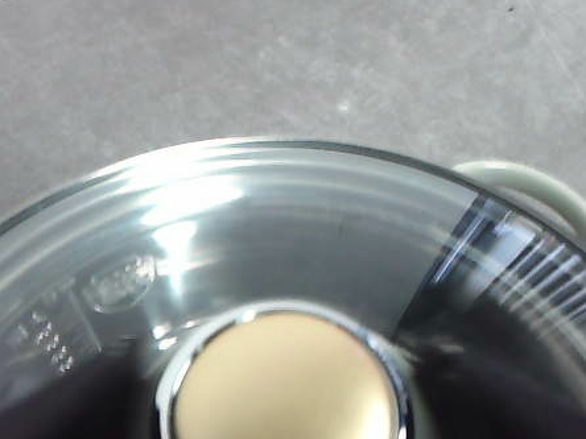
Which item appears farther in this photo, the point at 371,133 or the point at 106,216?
the point at 371,133

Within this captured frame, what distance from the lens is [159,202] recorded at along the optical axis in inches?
8.23

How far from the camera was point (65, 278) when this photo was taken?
0.198 meters

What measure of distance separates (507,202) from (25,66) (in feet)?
1.294

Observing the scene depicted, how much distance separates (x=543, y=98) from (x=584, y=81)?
0.130ft

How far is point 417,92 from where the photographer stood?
1.477 feet

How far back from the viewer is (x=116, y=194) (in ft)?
0.675

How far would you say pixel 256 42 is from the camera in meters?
0.481

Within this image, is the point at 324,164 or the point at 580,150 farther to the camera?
the point at 580,150

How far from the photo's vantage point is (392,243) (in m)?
0.212

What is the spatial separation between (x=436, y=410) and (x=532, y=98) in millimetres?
379

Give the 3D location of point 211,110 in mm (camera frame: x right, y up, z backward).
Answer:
(-59, 80, -436)

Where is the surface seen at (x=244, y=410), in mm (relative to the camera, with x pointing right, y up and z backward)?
(-9, -37, -116)

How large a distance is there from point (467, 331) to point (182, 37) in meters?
0.364

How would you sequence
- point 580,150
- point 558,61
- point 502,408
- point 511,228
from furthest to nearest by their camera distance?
point 558,61 → point 580,150 → point 511,228 → point 502,408

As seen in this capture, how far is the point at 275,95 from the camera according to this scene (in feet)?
1.464

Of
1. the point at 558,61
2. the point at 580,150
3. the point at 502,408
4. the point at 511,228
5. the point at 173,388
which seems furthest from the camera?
the point at 558,61

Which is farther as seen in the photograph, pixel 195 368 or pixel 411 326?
pixel 411 326

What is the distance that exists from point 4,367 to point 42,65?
337 mm

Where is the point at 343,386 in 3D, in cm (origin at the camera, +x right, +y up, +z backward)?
(1.0, -3.3, -11.9)

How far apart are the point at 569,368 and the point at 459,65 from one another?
0.328 metres

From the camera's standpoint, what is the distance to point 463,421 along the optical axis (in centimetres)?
10.8

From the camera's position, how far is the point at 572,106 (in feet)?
1.451
